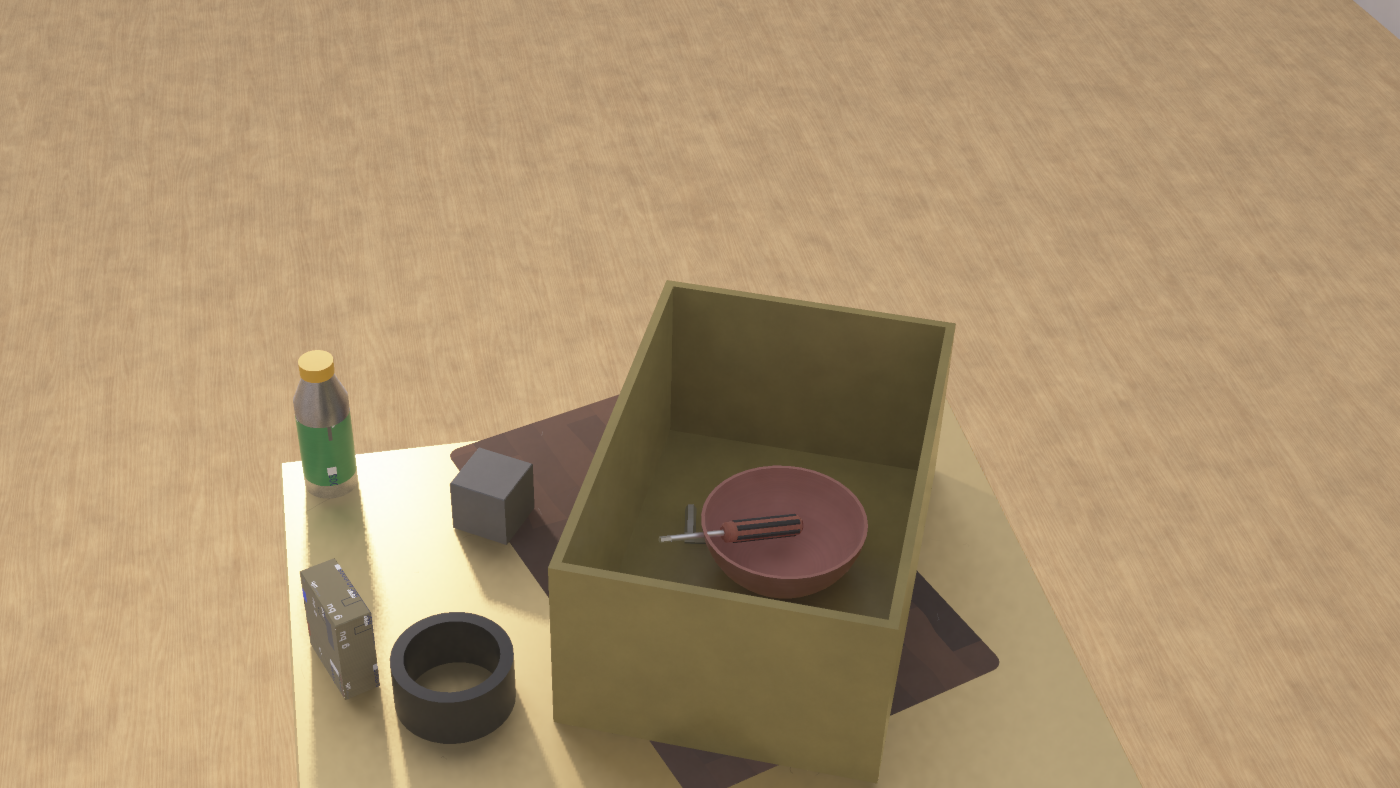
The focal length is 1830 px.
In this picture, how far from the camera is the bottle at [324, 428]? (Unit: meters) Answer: approx. 1.60 m
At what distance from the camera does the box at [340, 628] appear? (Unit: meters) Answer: approx. 1.42 m
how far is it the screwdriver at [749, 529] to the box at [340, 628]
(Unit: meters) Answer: approx. 0.36 m
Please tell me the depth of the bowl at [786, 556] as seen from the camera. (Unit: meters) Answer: approx. 1.60 m
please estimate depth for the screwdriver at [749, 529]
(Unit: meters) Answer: approx. 1.56 m
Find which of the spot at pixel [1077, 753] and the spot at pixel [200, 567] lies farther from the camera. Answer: the spot at pixel [200, 567]
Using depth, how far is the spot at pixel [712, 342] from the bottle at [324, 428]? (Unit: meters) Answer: approx. 0.35 m
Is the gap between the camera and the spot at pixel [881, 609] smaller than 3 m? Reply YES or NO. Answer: YES
